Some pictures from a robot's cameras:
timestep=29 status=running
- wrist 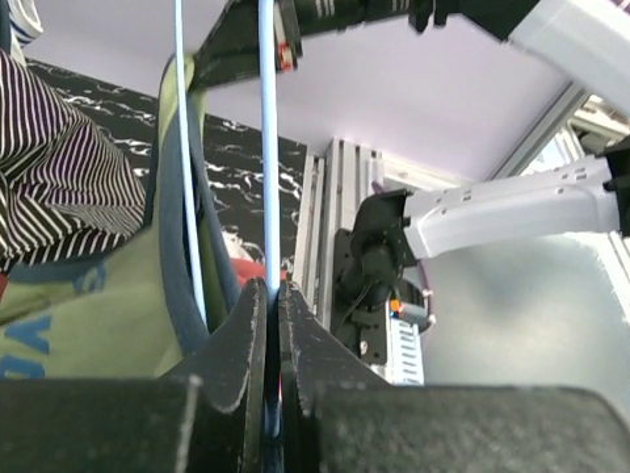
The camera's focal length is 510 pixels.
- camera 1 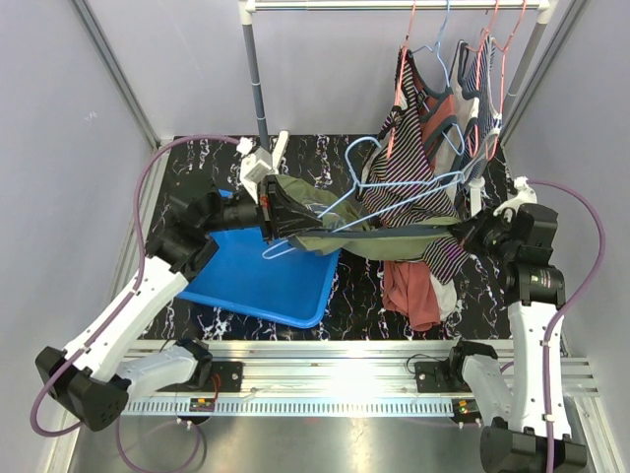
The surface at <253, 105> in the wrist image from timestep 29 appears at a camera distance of 81 centimeters.
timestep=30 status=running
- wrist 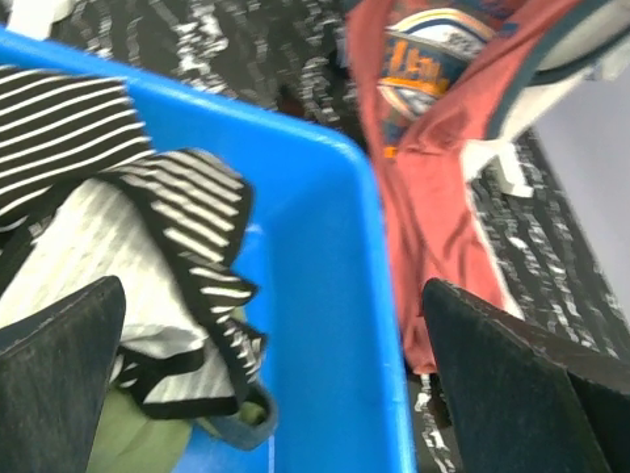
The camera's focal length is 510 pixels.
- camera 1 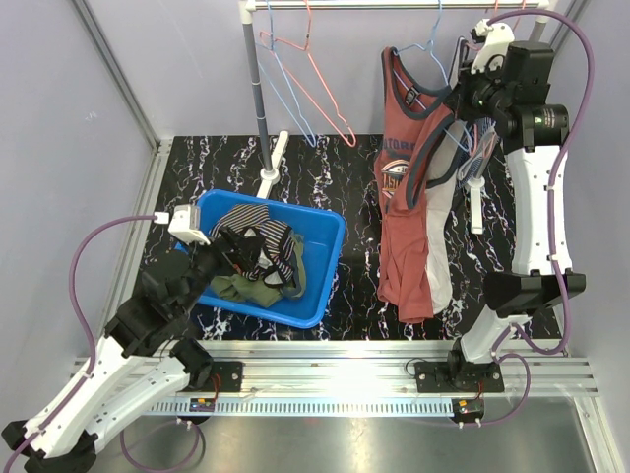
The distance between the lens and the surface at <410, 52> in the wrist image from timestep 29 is 76 centimeters.
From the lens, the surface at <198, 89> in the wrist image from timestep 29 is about 41 centimeters away.
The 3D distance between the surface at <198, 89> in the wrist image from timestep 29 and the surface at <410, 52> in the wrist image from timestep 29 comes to 45 centimeters.
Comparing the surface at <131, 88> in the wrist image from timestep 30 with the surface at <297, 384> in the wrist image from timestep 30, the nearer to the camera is the surface at <131, 88> in the wrist image from timestep 30.
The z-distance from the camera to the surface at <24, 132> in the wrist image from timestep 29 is 41 centimeters.
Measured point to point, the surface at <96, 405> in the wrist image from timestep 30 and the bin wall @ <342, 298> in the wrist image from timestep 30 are 28 centimeters apart.
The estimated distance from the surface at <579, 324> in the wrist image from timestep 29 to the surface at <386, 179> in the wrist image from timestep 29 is 36 centimeters.
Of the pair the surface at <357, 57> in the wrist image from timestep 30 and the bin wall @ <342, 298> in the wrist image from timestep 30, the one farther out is the surface at <357, 57> in the wrist image from timestep 30.
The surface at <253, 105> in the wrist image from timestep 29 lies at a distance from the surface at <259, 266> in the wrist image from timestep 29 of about 34 centimeters.
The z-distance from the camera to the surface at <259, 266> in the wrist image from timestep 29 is 58 centimeters.
